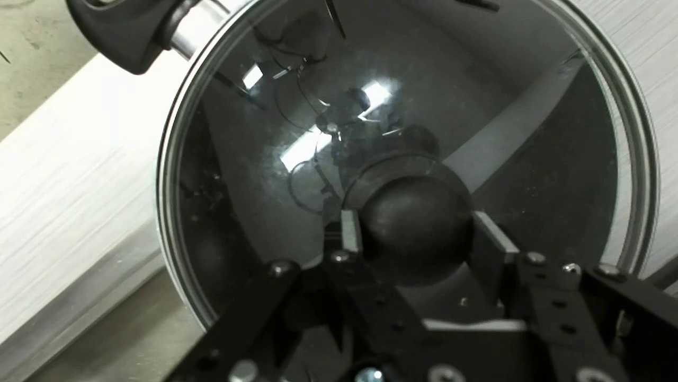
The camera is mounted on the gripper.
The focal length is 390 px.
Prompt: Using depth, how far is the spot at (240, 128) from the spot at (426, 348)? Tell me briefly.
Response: 14.5 cm or so.

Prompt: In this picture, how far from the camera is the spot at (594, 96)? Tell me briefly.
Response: 16.8 cm.

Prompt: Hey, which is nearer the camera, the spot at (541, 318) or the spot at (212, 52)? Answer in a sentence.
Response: It's the spot at (541, 318).

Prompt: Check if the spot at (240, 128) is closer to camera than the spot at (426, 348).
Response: No

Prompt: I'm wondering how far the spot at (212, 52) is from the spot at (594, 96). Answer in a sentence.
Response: My estimate is 17.1 cm.

